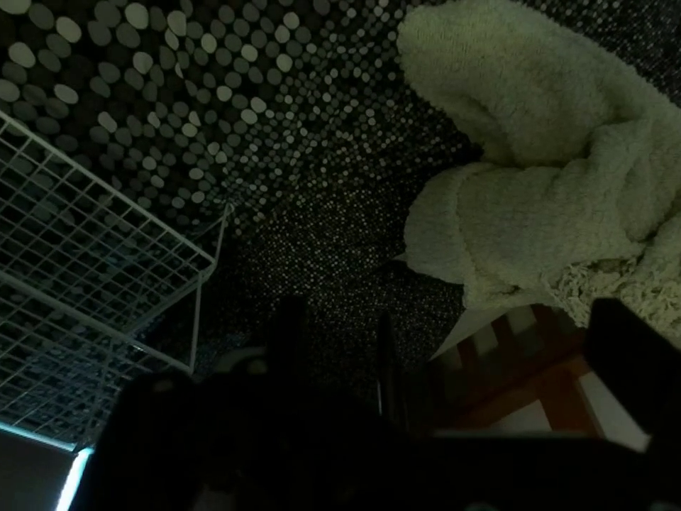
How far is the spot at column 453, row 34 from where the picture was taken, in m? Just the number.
0.635
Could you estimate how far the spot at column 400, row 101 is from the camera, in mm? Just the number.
758
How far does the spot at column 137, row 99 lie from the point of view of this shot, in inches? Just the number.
28.4
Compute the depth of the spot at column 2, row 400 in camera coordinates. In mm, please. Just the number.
1142
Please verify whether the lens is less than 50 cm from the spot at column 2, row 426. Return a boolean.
False
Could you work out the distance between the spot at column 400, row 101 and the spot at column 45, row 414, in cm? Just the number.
105.0
